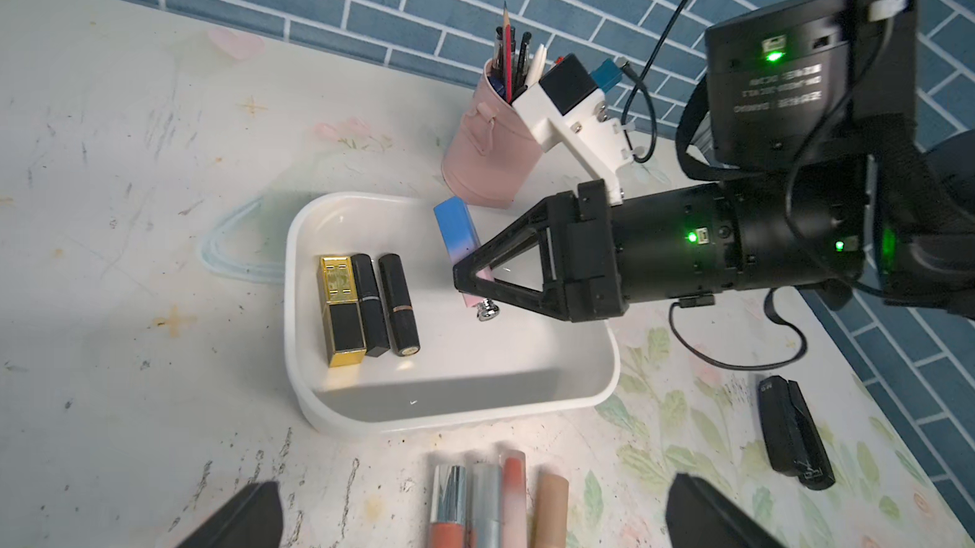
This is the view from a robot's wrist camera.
the blue-and-pink lipstick seen at (457, 232) ahead of fingertips along the approach axis - 16.7cm
sideways move to the blue-and-pink lipstick seen at (457, 232) - 0.9cm left
